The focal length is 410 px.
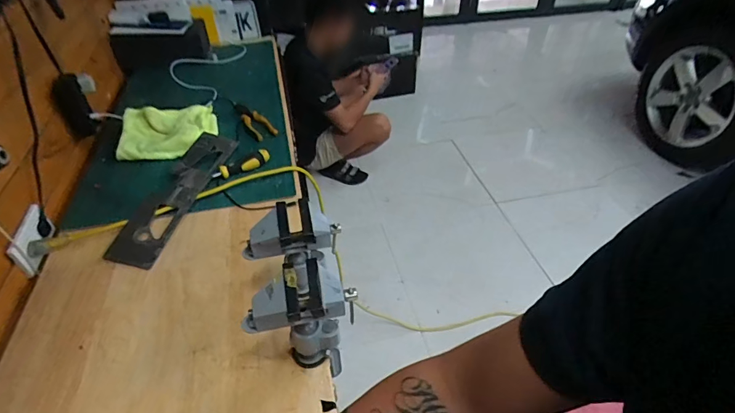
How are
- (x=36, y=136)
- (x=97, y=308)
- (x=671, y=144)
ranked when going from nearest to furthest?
(x=97, y=308)
(x=36, y=136)
(x=671, y=144)

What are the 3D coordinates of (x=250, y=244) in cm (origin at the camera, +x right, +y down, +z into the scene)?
(-16.5, 5.3, 57.6)

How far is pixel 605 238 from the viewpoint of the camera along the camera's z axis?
80.32 inches

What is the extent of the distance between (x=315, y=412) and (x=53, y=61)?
916mm

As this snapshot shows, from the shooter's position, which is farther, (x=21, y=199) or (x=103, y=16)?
(x=103, y=16)

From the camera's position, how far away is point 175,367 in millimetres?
574

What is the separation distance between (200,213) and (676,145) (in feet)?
8.211

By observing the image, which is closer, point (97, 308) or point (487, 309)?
point (97, 308)

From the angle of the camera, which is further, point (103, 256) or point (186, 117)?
point (186, 117)

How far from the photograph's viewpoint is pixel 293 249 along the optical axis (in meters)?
0.598

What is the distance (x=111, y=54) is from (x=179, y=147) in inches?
22.13

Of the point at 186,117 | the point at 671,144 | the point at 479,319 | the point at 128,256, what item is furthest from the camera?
the point at 671,144

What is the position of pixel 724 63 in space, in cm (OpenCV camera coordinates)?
(182.8, -73.1, 209.3)

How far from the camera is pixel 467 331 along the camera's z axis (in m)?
1.576

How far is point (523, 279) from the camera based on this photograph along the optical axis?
1.735 meters

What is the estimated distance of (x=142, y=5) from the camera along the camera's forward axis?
4.450ft

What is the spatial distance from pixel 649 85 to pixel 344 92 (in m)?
1.780

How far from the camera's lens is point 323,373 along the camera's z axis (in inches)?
21.99

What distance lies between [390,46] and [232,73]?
1669 millimetres

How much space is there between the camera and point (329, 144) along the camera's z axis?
6.854 feet

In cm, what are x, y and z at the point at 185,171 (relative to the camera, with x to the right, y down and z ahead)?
(-38.5, -7.4, 86.7)

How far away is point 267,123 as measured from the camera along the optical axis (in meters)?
1.039

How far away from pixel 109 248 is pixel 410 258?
4.076 feet
